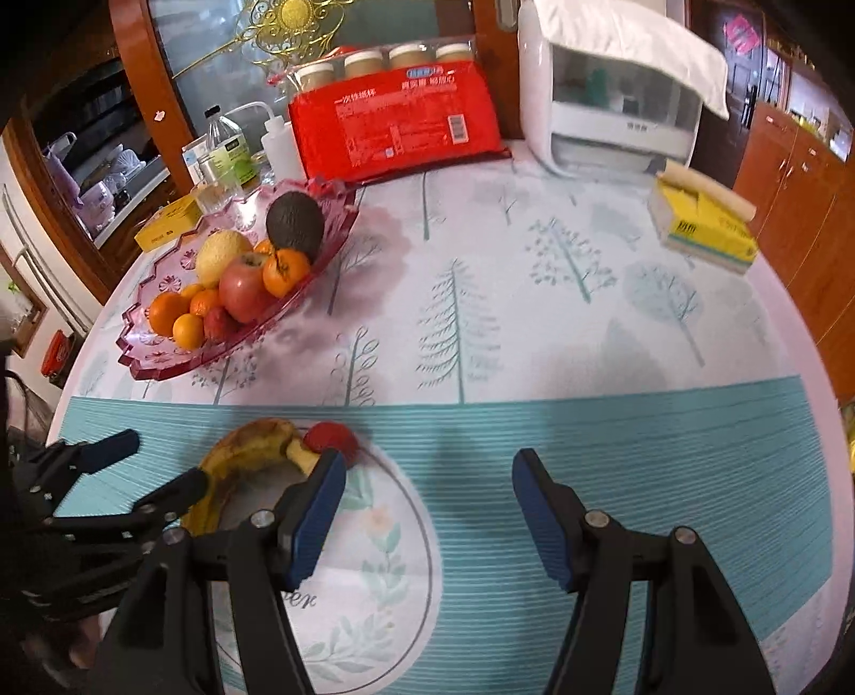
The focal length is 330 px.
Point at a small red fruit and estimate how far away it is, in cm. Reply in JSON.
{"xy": [327, 435], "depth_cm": 18.3}
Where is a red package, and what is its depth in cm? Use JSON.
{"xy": [363, 129], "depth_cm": 33.6}
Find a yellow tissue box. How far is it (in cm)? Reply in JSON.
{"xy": [179, 218], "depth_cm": 42.4}
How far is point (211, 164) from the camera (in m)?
0.437
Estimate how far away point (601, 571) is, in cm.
5.5
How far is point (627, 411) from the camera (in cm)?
19.6
